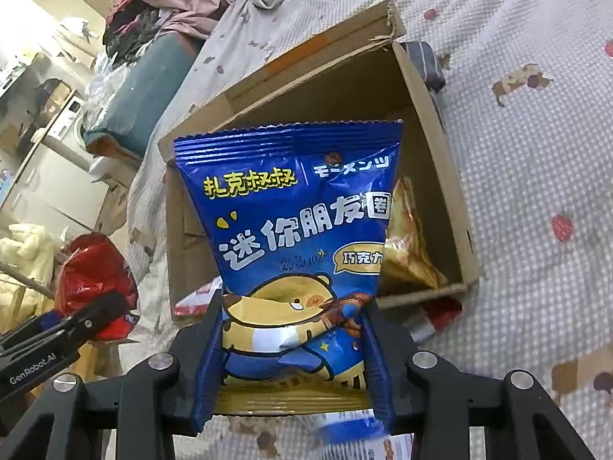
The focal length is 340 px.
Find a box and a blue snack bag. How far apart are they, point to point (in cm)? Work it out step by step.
Box: pixel (350, 72), depth ≈ 25.1 cm
Blue snack bag: pixel (292, 205), depth ≈ 10.3 cm
Difference across the image ≈ 12.0 cm
Depth difference = 25.1 − 10.3 = 14.8 cm
Straight-line distance = √(difference across the image² + depth difference²) = √(12.0² + 14.8²) = 19.1 cm
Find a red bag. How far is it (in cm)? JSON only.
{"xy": [96, 269], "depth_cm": 20.3}
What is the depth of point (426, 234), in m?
0.27
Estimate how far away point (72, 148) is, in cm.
231.3
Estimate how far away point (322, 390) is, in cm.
9.6
